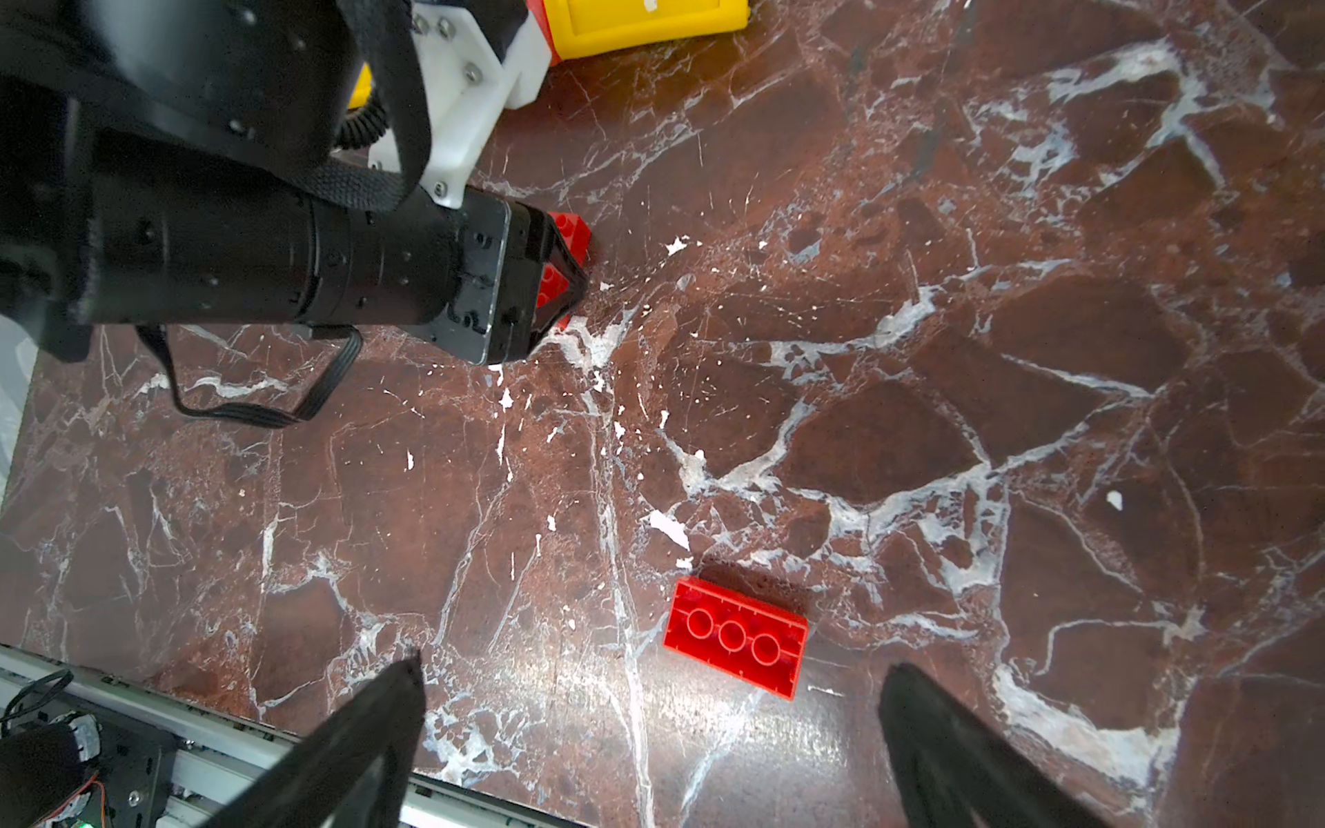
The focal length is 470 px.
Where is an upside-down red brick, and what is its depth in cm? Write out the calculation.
Pixel: (735, 638)
Endpoints: (670, 611), (802, 661)
Apparent size = sqrt((802 - 670)^2 + (661 - 611)^2) = 141 px
Real size: about 6.5 cm
Depth = focal length * real size / apparent size = 470 * 6.5 / 141 = 21.7 cm
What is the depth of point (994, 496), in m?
0.22
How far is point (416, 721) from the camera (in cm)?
9.4
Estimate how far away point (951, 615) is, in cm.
21.7
